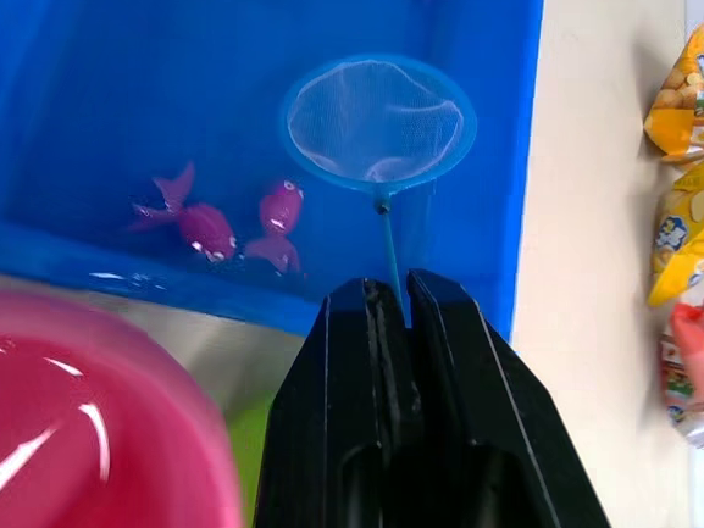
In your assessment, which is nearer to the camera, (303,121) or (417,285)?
(417,285)

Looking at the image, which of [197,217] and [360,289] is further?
[197,217]

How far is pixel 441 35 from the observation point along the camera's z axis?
0.824ft

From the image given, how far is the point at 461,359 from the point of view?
65mm

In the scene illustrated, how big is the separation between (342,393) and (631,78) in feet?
1.528

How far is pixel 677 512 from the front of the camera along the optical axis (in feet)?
1.332

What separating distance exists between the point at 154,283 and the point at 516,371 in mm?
96

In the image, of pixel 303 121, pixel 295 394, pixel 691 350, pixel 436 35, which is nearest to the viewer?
pixel 295 394

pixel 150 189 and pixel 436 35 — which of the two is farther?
pixel 436 35

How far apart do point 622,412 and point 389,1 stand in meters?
0.334

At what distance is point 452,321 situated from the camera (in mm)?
70

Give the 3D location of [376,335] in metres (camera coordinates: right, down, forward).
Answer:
(0.004, 0.011, 0.071)

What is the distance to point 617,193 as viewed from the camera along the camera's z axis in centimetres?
37.2

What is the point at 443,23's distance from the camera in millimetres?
252

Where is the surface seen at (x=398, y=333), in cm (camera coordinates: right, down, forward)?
(0.7, 1.0, 7.1)

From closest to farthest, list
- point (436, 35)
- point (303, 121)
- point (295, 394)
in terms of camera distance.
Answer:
point (295, 394) → point (303, 121) → point (436, 35)

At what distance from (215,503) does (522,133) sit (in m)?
0.178

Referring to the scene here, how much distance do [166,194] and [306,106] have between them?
0.198 feet

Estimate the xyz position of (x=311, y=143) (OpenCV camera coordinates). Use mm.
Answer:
(-15, -45, 175)

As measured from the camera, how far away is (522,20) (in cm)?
21.5

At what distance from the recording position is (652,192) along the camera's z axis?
0.412 metres

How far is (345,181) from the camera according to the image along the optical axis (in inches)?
6.76
